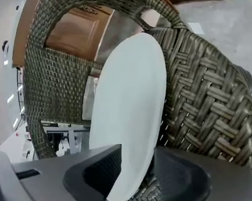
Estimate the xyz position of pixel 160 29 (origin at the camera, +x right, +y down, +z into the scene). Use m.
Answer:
(0.048, -0.105, 0.115)

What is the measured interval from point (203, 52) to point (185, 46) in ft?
0.07

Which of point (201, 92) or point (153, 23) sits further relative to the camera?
point (153, 23)

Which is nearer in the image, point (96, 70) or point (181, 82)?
point (181, 82)

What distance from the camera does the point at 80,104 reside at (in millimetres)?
371

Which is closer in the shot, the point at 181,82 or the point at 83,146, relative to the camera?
the point at 181,82

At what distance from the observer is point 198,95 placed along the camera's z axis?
0.217ft

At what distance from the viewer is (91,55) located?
0.40m

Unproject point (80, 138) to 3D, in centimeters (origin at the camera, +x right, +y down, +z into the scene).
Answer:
(-60.6, 50.3, 120.2)

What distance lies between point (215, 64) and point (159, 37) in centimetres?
8.5

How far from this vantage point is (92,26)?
0.35 metres

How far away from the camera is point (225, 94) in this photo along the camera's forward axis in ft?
0.16

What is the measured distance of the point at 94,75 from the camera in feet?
1.15

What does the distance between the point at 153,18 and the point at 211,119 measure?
2.317 feet

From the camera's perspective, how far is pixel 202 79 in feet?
0.21

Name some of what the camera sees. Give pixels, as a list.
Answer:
- cushion [127,98]

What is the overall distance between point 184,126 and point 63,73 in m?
0.38

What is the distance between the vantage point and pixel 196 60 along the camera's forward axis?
6.8 centimetres
